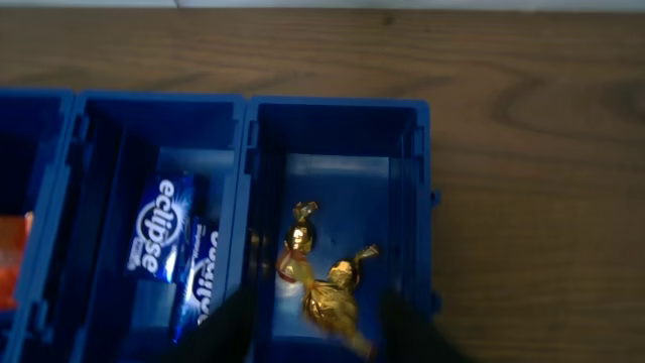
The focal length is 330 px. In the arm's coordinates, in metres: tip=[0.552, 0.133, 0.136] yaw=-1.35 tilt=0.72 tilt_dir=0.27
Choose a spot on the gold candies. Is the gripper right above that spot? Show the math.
Gold candies: pixel (333, 287)
Where the gripper would land: (329, 271)
Error right in the picture ≈ 0.003 m
Error up in the picture ≈ -0.011 m
Picture right, in the arm's axes = (cos(yaw), sin(yaw)) = (cos(-1.35), sin(-1.35)) = (0.219, -0.976)
Picture up, in the arm's axes = (-sin(yaw), cos(yaw)) = (0.976, 0.219)
Move = error right · picture right + error up · picture up = 0.003 · (0.219, -0.976) + (-0.011) · (0.976, 0.219) = (-0.010, -0.005) m
Goal = tip + move = (0.552, 0.133) + (-0.010, -0.005) = (0.542, 0.128) m
Distance to move = √((-0.010)² + (-0.005)²) = 0.011 m
Lined up (within 0.02 m)? 0.011 < 0.02, so yes
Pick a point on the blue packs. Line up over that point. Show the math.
Blue packs: pixel (161, 237)
Where the gripper would land: (329, 271)
Error right in the picture ≈ -0.113 m
Error up in the picture ≈ 0.020 m
Picture right, in the arm's axes = (cos(yaw), sin(yaw)) = (cos(-1.35), sin(-1.35)) = (0.219, -0.976)
Picture up, in the arm's axes = (-sin(yaw), cos(yaw)) = (0.976, 0.219)
Move = error right · picture right + error up · picture up = -0.113 · (0.219, -0.976) + 0.020 · (0.976, 0.219) = (-0.005, 0.115) m
Goal = tip + move = (0.552, 0.133) + (-0.005, 0.115) = (0.547, 0.248) m
Distance to move = √((-0.005)² + 0.115²) = 0.115 m
Lined up to begin with (within 0.02 m)? 0.115 ≥ 0.02, so no
